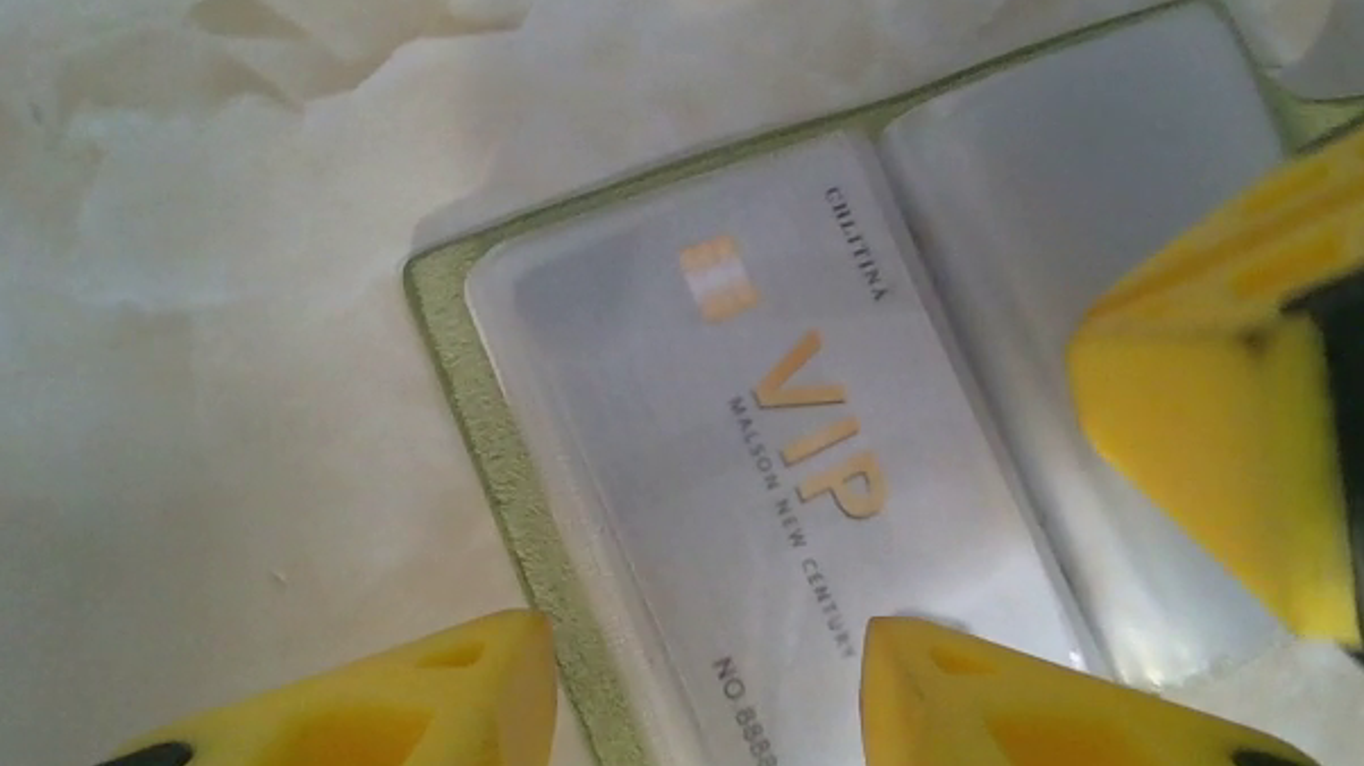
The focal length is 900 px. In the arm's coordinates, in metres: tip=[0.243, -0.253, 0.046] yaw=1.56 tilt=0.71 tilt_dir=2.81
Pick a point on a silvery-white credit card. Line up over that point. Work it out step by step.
Silvery-white credit card: pixel (762, 440)
Spot straight below the gripper: (649, 628)
Gap right in the image ~ 0.016 m
Gap up in the image ~ 0.026 m
Image right, in the arm's axes = (cos(yaw), sin(yaw)) = (cos(1.56), sin(1.56)) = (0.011, 1.000)
Image up, in the arm's axes = (-sin(yaw), cos(yaw)) = (-1.000, 0.011)
Move = gap right * image right + gap up * image up = 0.016 * (0.011, 1.000) + 0.026 * (-1.000, 0.011) = (-0.026, 0.016) m
Goal = tip + move = (0.243, -0.253) + (-0.026, 0.016) = (0.217, -0.237) m
Length of the move = sqrt((-0.026)**2 + 0.016**2) = 0.031 m
Lined up already (within 0.02 m)? 0.031 >= 0.02, so no
